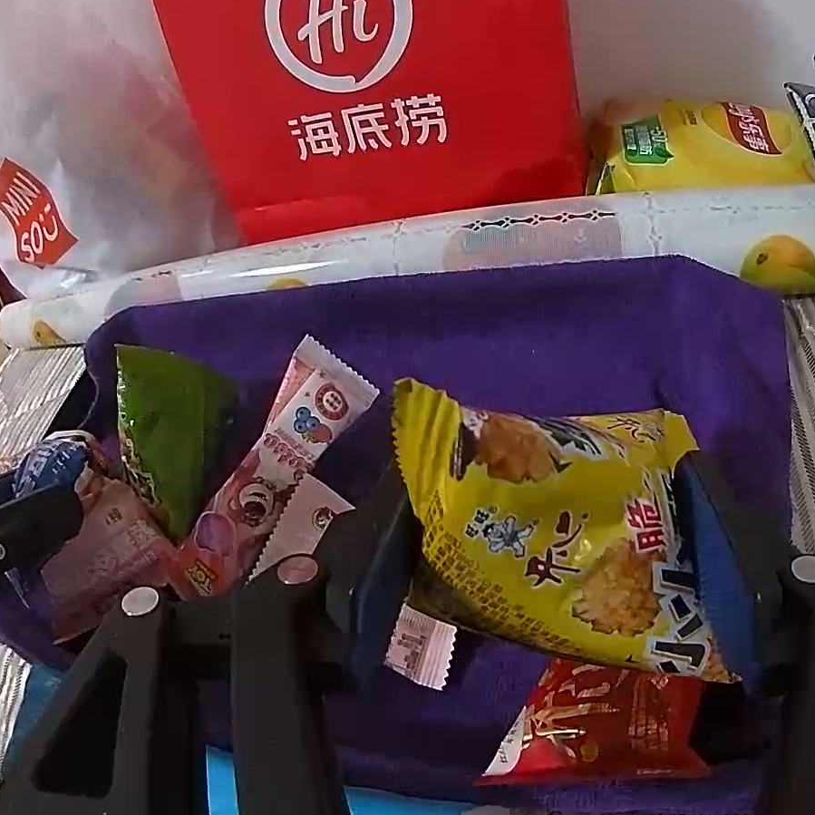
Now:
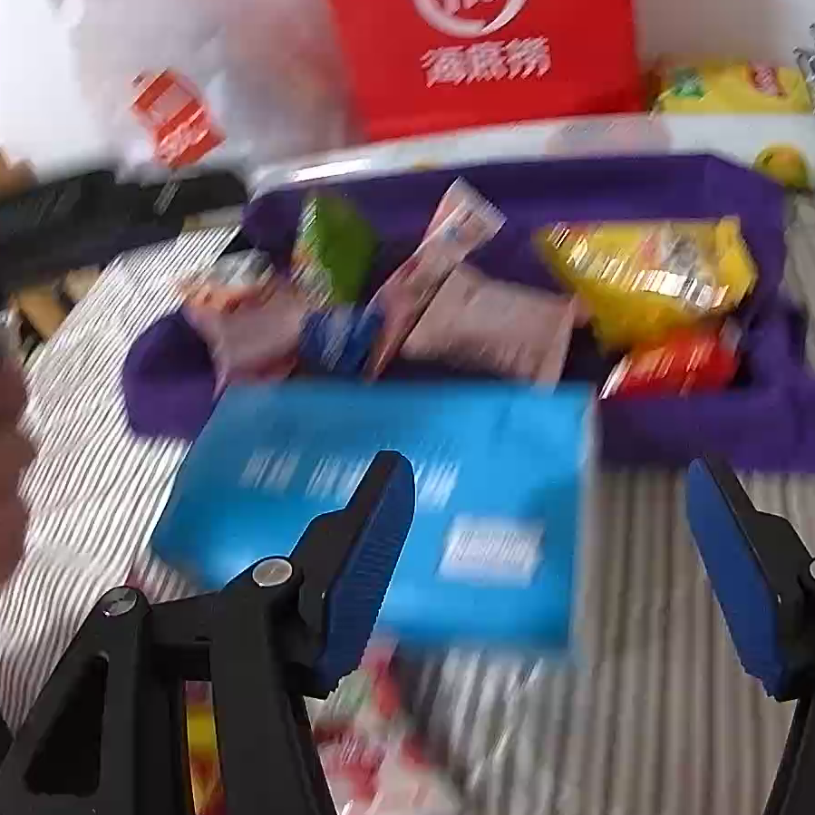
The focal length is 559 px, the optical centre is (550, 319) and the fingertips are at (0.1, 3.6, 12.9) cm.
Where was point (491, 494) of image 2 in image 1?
out of view
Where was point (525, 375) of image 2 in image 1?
[396, 672]
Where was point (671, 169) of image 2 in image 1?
[623, 281]
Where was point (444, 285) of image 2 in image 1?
[291, 501]
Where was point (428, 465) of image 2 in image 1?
out of view
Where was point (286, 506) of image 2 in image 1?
out of view
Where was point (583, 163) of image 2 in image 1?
[495, 278]
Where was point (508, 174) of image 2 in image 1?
[395, 296]
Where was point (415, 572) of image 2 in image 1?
out of view
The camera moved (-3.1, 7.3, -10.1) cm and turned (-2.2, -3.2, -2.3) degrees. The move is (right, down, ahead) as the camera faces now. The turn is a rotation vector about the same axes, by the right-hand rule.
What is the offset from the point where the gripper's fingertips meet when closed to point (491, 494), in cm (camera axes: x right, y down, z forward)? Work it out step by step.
Same point in image 1: out of view, so can't triangulate
Depth ≈ 15.6 cm
Right of the camera ≈ -1.7 cm
Down from the camera ≈ 5.1 cm
Offset = (right, down, depth) - fingertips = (-1.7, 5.1, 15.6) - (0.1, 3.6, 12.9) = (-1.8, 1.5, 2.7) cm
If I closed now, would that point be between the fingertips? no
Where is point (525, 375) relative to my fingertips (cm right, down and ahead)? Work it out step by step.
Same point in image 1: (396, 672)
Lens distortion: too large to triangulate
Depth ≈ 25.4 cm
Right of the camera = (x - centre x) * depth / focal length = (525 - 550) * 25.4 / 559 = -1.1 cm
Down from the camera = (y - centre y) * depth / focal length = (375 - 319) * 25.4 / 559 = 2.5 cm
Offset = (right, down, depth) - fingertips = (-1.1, 2.5, 25.4) - (0.1, 3.6, 12.9) = (-1.2, -1.1, 12.5) cm
If I closed now, would that point be between the fingertips? no
